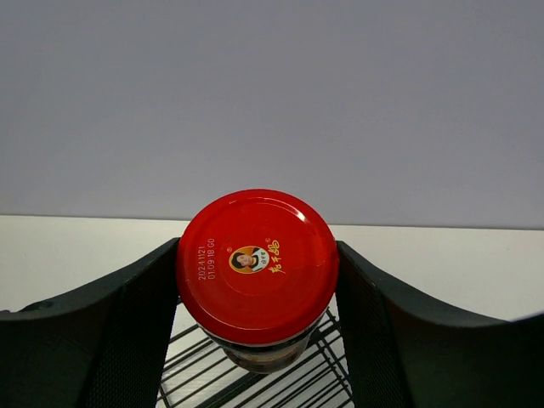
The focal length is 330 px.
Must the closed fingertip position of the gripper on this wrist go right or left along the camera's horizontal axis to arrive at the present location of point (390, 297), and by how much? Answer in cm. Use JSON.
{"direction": "right", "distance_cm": 3.6}

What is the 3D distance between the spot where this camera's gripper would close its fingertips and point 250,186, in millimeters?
330

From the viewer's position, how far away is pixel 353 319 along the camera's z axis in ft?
0.347

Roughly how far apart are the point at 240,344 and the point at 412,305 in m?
0.059

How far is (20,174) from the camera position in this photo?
44.6 cm

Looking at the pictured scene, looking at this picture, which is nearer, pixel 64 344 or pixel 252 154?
pixel 64 344

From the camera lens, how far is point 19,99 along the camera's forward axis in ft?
1.102

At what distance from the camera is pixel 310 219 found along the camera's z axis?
0.426 ft

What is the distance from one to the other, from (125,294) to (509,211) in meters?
0.630

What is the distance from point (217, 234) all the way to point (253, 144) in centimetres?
28.5

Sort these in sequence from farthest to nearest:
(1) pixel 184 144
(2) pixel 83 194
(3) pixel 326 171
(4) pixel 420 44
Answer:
1. (2) pixel 83 194
2. (3) pixel 326 171
3. (1) pixel 184 144
4. (4) pixel 420 44

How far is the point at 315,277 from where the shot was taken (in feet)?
0.387

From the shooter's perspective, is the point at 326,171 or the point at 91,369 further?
the point at 326,171

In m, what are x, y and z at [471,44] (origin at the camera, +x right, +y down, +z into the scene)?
(0.176, -0.142, 0.288)

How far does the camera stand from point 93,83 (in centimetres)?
32.0

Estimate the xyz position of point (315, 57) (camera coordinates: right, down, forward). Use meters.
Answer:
(0.041, -0.134, 0.298)

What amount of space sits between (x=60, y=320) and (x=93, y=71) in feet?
1.030

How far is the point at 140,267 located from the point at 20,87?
1.071 ft

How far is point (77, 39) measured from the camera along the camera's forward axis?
28.1 centimetres

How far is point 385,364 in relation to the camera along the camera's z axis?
7.5cm

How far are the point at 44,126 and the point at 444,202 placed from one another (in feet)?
1.819

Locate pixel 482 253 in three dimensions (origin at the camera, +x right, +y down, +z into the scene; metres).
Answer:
(0.367, 0.083, 0.572)

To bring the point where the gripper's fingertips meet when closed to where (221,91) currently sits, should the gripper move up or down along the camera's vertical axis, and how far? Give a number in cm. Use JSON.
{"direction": "up", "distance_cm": 13.2}

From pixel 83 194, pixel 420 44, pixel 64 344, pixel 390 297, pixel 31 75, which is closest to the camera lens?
pixel 64 344

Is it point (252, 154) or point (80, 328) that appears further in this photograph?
point (252, 154)

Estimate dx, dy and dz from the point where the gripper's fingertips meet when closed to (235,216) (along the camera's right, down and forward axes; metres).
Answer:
(-0.008, -0.014, -0.019)

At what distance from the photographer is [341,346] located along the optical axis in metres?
0.479
